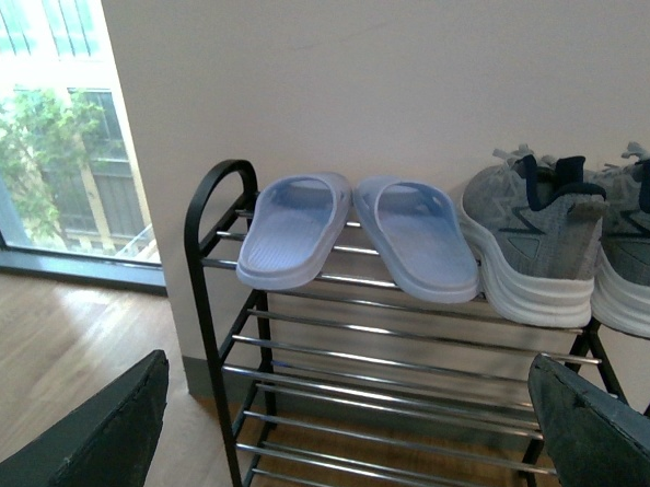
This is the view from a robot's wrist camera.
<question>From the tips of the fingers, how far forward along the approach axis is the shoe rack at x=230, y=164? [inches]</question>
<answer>Around 14.8 in to go.</answer>
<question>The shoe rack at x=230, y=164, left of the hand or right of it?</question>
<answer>Left.</answer>
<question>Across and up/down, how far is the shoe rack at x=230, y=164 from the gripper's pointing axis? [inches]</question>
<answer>Go 3.8 in left and 2.6 in down.</answer>
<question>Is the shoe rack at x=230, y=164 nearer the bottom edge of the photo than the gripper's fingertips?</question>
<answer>No.</answer>
